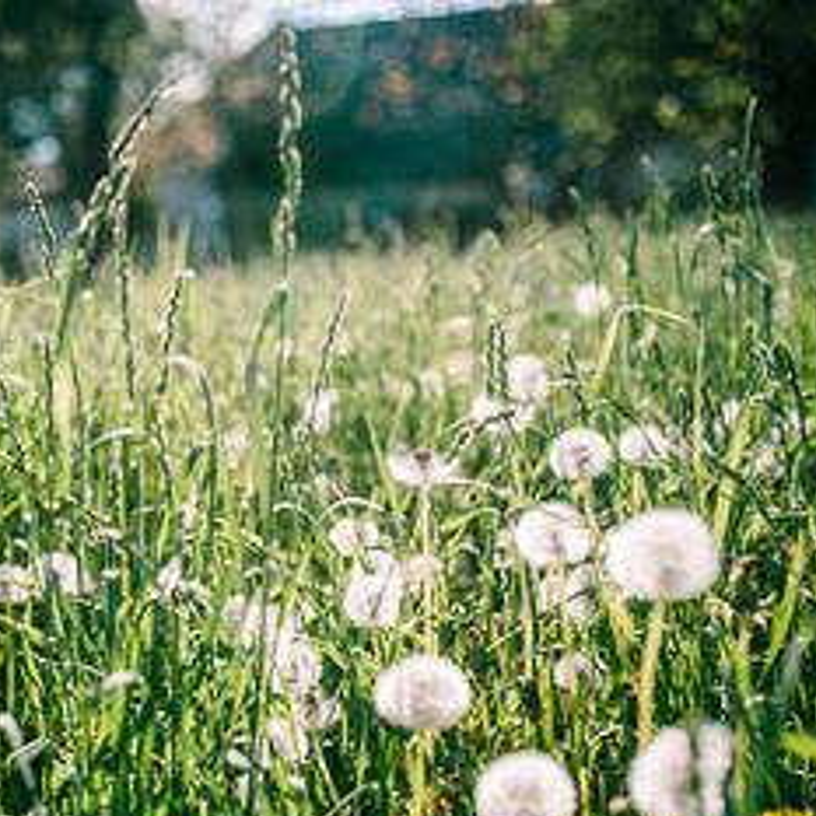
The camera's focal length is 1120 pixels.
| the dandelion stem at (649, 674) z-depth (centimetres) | 50.1 |
